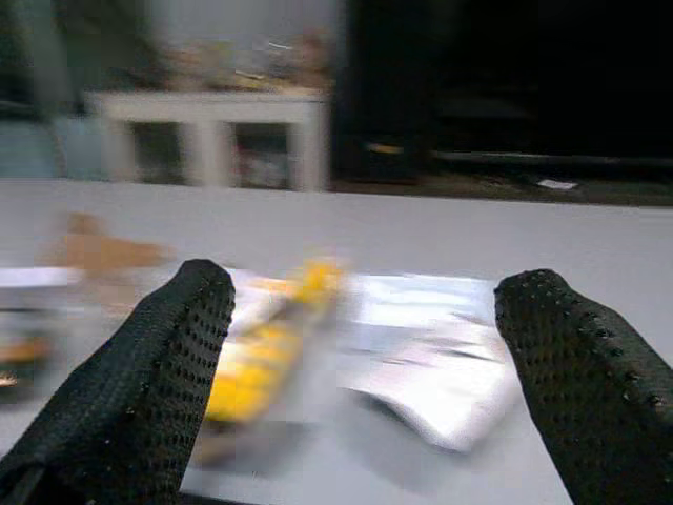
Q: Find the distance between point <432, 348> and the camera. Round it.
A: 31cm, roughly.
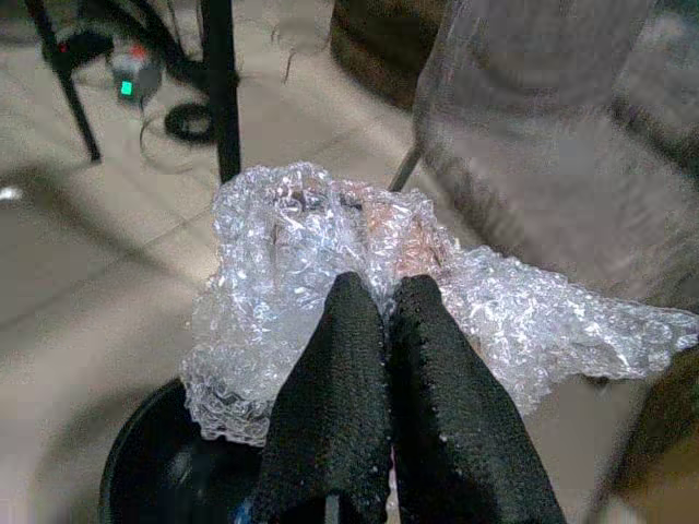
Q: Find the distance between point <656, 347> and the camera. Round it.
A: 11cm, roughly.
